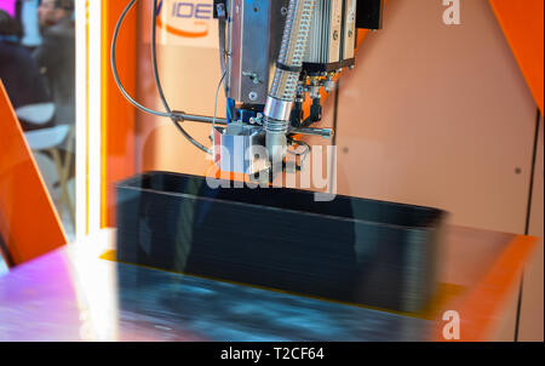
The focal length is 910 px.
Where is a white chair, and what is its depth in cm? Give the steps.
Location: (51, 146)
Opposite edges: (35, 104), (74, 223)
Size in the image = √((74 − 35)² + (223 − 104)²) = 125 px
True size ≈ 65.0 cm
Depth = focal length × true size ÷ size in the image = 910 × 65.0 ÷ 125 = 473.2 cm
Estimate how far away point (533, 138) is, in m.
3.31
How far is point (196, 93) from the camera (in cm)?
286.3
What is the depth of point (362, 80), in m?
3.33
